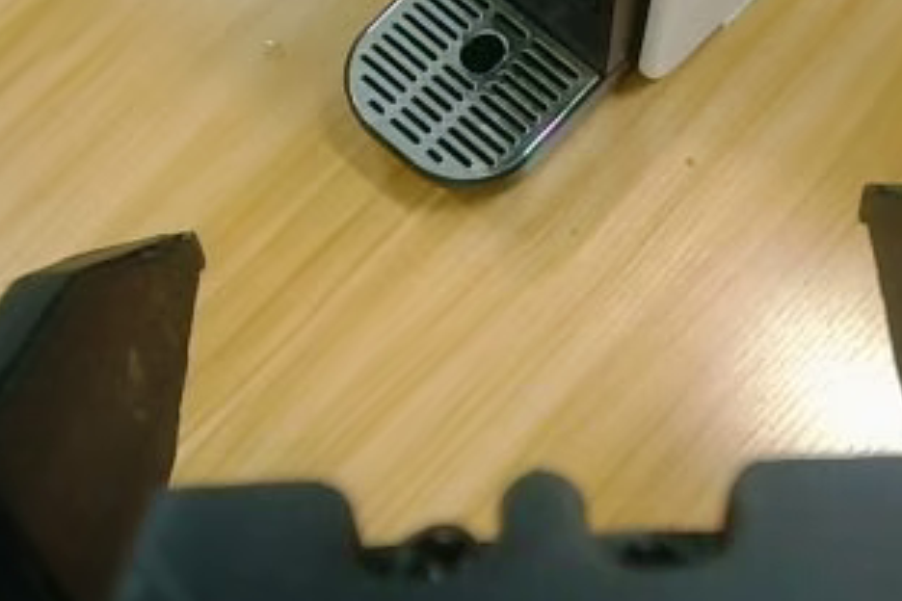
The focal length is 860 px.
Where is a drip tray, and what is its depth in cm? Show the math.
Position in the image: (461, 85)
Opposite edges: (380, 18), (539, 147)
Span in pixels = √((539 - 380)² + (147 - 18)²) = 205 px
Physical span ≈ 8.2 cm
Distance from the camera = focal length × physical span / span in pixels = 860 × 8.2 / 205 = 34.4 cm
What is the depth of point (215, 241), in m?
0.339
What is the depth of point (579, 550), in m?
0.054
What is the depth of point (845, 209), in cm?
34.0
